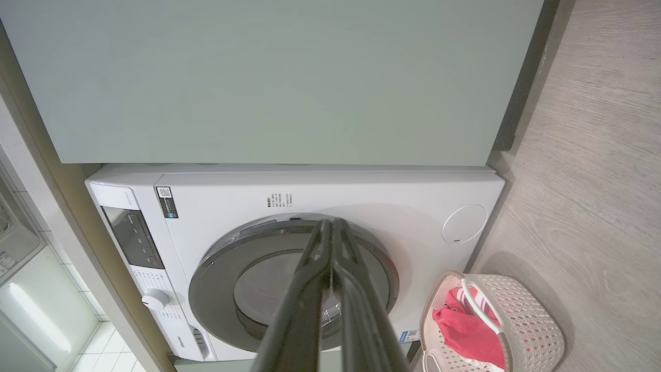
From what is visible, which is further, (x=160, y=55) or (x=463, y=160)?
(x=463, y=160)

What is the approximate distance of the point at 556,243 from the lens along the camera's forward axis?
475 mm

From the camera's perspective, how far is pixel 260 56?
15.08 inches

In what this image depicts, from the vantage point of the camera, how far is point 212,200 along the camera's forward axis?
19.01 inches

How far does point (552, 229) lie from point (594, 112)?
220 millimetres

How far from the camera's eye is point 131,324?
0.634 metres

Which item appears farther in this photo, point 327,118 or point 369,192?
point 369,192

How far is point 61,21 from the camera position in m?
0.319

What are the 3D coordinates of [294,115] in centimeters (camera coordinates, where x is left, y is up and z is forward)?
(6.5, 15.9, 43.5)

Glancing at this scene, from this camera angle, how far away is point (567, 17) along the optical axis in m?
0.435

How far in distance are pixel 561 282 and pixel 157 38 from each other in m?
0.800

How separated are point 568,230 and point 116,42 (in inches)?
31.81

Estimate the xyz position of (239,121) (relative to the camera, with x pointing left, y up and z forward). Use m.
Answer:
(0.157, 0.147, 0.427)

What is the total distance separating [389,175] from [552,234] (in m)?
0.339

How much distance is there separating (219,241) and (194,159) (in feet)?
0.575

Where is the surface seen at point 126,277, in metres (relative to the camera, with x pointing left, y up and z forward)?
(0.501, -0.172, 0.600)

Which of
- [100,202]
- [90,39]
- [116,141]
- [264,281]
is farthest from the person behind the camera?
[264,281]

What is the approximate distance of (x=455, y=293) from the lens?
606mm

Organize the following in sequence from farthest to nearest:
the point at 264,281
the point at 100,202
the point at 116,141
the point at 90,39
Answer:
the point at 264,281, the point at 100,202, the point at 116,141, the point at 90,39

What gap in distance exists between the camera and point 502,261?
61.2 centimetres

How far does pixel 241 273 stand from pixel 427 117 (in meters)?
0.512

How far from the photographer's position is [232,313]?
2.091 ft

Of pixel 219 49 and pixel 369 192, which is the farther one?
pixel 369 192
